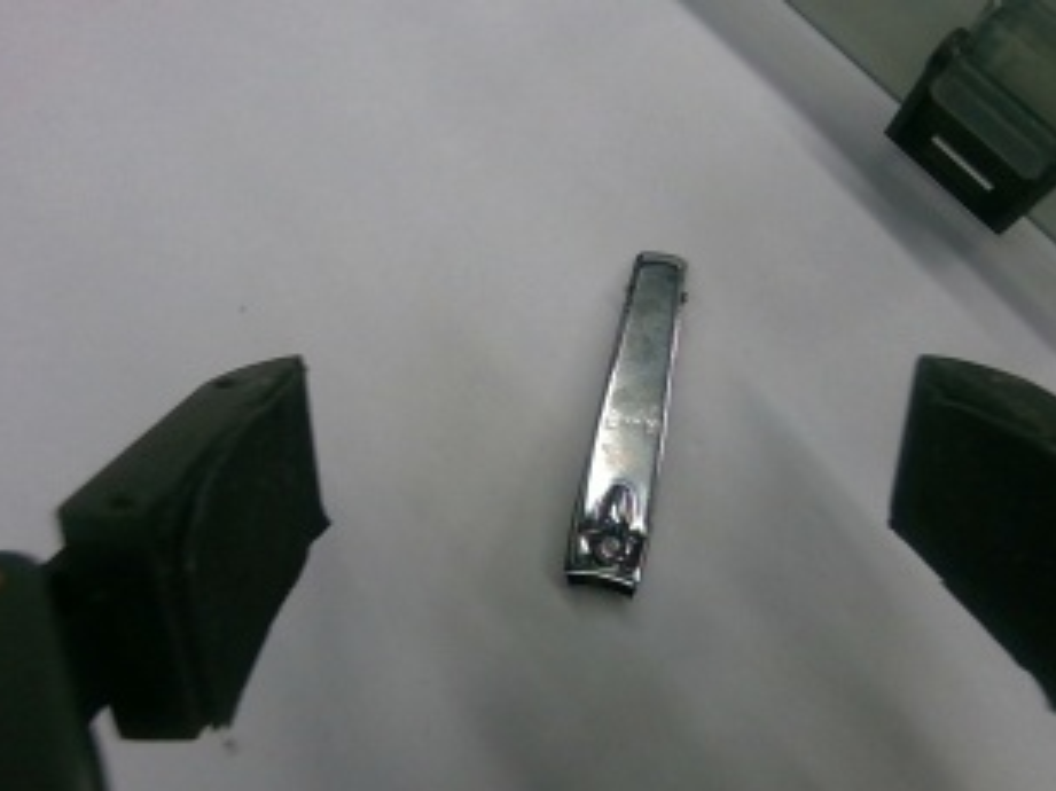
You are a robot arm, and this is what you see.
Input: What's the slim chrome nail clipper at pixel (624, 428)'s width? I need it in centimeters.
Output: Around 1.0 cm.
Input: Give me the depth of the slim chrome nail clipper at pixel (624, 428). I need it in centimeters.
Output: Around 11.9 cm.
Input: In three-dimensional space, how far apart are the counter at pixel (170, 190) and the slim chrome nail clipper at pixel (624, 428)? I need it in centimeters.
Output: Around 9.5 cm.
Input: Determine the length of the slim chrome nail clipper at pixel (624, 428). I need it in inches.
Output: Around 2.2 in.
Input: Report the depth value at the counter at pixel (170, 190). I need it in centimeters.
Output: Around 13.8 cm.
